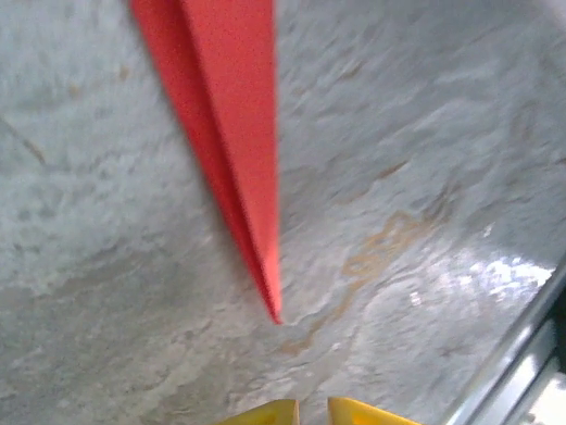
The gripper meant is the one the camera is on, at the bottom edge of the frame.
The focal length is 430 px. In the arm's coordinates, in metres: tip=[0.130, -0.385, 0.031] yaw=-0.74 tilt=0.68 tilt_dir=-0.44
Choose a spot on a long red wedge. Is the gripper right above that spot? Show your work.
Long red wedge: at (211, 46)
Where the gripper would land: (266, 386)
Offset right in the picture ≈ -0.011 m
Offset up in the picture ≈ 0.076 m
Picture right, in the arm's axes = (cos(yaw), sin(yaw)) = (cos(-0.74), sin(-0.74)) = (0.738, -0.674)
Picture up, in the arm's axes = (-sin(yaw), cos(yaw)) = (0.674, 0.738)
Move = offset right × picture right + offset up × picture up = -0.011 × (0.738, -0.674) + 0.076 × (0.674, 0.738) = (0.043, 0.064) m
Target = tip + move = (0.130, -0.385) + (0.043, 0.064) = (0.173, -0.321) m
Length of the move = √(0.043² + 0.064²) = 0.077 m
Lined up (within 0.02 m)? 0.077 ≥ 0.02, so no
